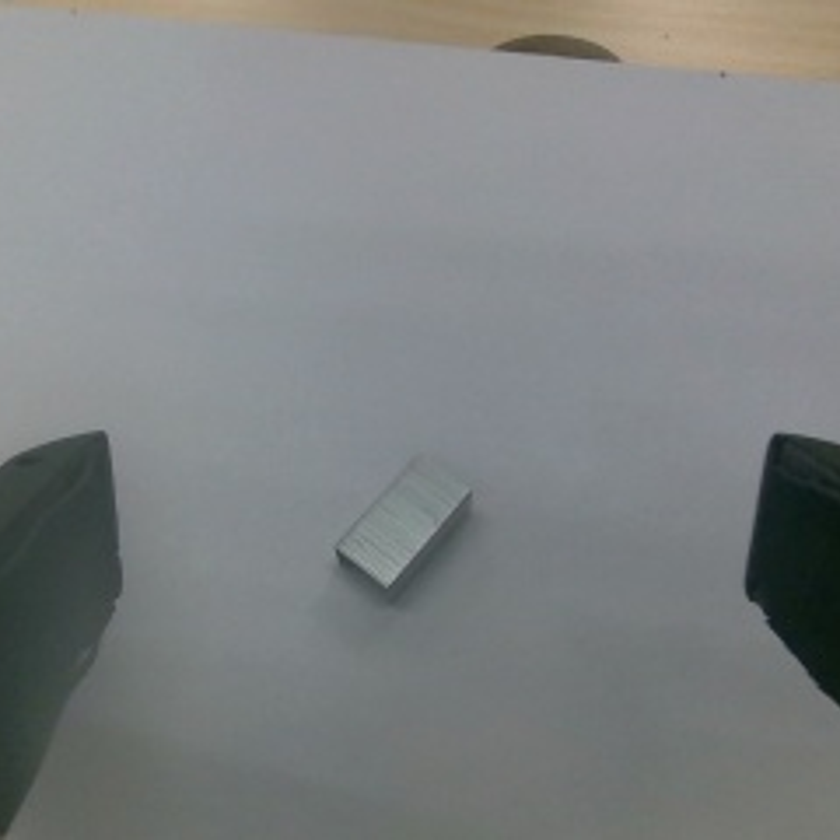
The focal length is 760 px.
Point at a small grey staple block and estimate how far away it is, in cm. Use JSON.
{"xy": [418, 512], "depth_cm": 13.5}
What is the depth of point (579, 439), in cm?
14.9
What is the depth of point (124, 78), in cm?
22.2
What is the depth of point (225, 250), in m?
0.183
